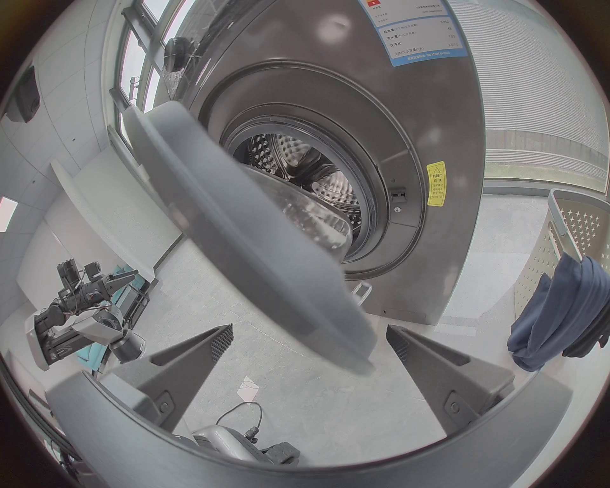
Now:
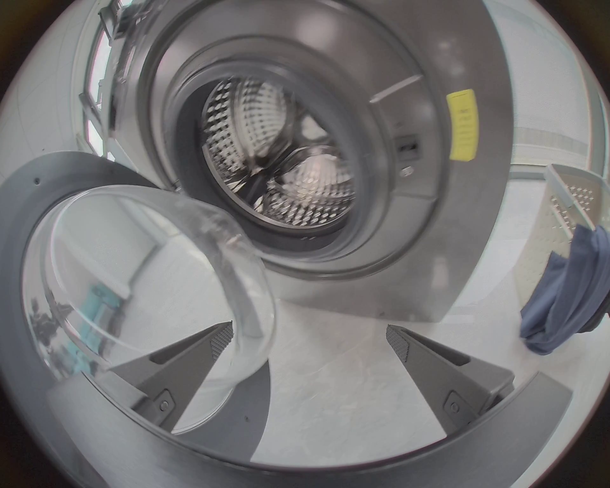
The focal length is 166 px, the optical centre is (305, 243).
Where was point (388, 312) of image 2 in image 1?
[388, 311]
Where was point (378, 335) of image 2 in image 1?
[379, 331]
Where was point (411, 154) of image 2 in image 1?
[401, 199]
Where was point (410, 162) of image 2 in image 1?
[400, 204]
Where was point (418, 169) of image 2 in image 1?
[405, 209]
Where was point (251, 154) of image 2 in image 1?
[284, 165]
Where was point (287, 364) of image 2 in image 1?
[298, 347]
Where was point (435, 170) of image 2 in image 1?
[417, 210]
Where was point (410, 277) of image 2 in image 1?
[404, 282]
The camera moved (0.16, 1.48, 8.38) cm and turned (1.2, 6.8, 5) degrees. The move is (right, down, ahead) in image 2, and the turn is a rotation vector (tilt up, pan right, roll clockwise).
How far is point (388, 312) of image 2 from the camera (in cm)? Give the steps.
Match in image 1: (388, 311)
Lens distortion: too large to triangulate
Depth: about 37.0 cm
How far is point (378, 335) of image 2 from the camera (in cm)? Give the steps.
Match in image 1: (379, 331)
Lens distortion: too large to triangulate
Depth: about 41.5 cm
